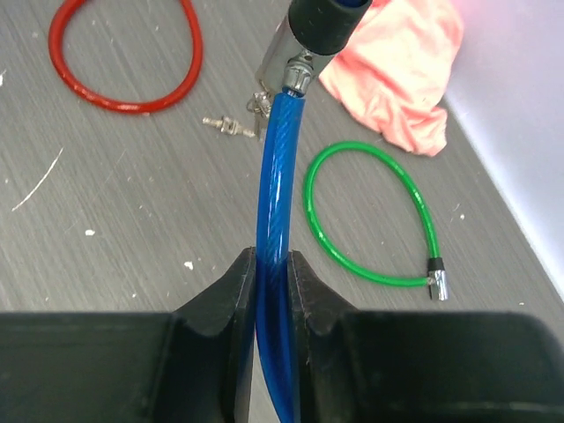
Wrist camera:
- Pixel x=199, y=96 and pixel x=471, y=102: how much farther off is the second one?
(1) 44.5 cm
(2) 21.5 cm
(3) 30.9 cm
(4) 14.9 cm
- (4) 14.9 cm
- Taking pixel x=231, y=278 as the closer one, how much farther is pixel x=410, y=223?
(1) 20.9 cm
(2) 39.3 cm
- (2) 39.3 cm
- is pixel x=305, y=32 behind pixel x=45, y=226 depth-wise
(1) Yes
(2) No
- (2) No
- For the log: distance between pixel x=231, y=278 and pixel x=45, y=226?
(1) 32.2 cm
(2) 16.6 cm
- (1) 32.2 cm
